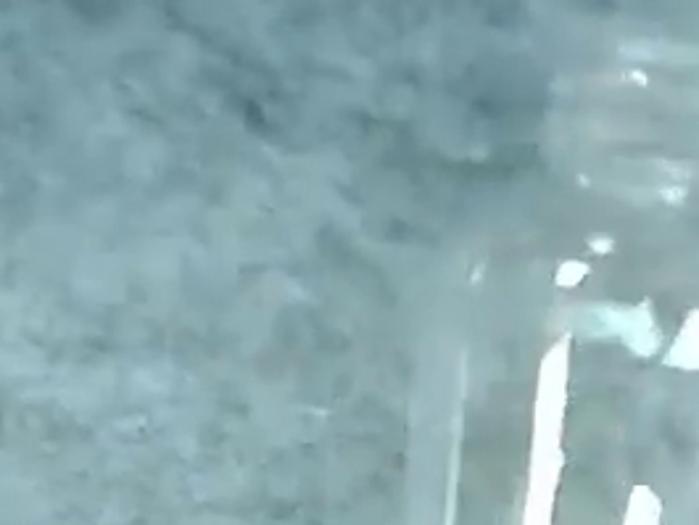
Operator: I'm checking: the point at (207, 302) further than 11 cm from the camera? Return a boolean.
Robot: true
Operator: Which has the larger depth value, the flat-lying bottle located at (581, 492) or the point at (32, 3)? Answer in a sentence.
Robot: Between the flat-lying bottle located at (581, 492) and the point at (32, 3), the greater distance from the camera belongs to the flat-lying bottle located at (581, 492).
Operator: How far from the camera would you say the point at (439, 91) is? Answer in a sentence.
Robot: The estimated depth of the point at (439, 91) from the camera is 14.0 cm.
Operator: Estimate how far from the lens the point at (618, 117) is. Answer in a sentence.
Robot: The point at (618, 117) lies at roughly 14.1 cm from the camera.
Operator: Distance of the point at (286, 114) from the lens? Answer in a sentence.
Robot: The distance from the camera to the point at (286, 114) is 14.1 cm.
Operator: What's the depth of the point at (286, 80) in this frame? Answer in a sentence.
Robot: From the lens, the point at (286, 80) is about 14.0 cm away.
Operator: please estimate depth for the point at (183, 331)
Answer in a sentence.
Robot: In this image, the depth of the point at (183, 331) is roughly 15.1 cm.
